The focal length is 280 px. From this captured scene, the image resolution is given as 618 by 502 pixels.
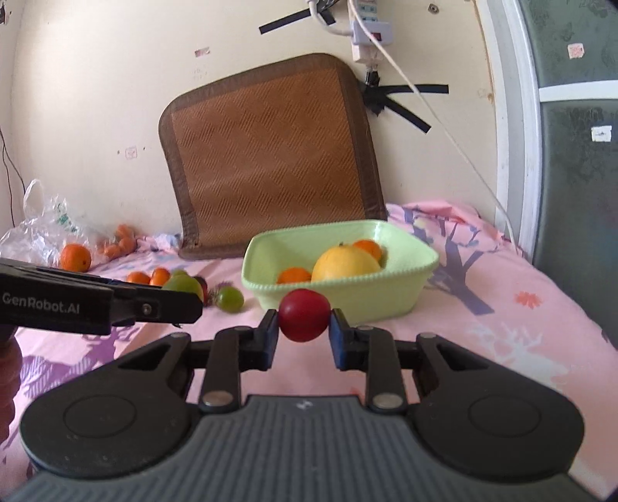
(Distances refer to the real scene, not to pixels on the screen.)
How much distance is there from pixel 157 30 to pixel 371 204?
59.1 cm

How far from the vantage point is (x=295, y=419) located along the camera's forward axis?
5.0 centimetres

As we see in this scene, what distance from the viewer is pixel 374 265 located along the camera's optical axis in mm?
248

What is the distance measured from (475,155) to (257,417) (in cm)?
58.0

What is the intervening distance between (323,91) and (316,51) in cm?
8.9

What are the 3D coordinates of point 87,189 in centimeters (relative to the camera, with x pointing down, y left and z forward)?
(-14.8, 54.2, 57.3)

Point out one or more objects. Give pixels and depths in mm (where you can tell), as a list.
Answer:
- red tomato [303,315]: 138 mm
- basket [409,293]: 234 mm
- orange [75,257]: 435 mm
- plastic bag [42,228]

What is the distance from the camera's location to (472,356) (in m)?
0.069

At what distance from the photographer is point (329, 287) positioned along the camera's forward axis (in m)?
0.214

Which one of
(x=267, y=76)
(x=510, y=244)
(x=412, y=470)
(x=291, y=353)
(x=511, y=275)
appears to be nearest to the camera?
(x=412, y=470)

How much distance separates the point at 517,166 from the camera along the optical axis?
1.352 feet

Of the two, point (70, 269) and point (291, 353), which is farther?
point (70, 269)

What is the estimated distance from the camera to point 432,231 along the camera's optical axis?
1.466 ft

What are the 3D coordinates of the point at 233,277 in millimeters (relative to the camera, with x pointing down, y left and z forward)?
(40, 91, 375)

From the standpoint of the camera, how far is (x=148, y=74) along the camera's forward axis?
469mm

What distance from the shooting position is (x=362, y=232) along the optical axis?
1.240 feet

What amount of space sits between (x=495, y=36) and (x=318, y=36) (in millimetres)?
345

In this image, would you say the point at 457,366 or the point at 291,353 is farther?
the point at 291,353
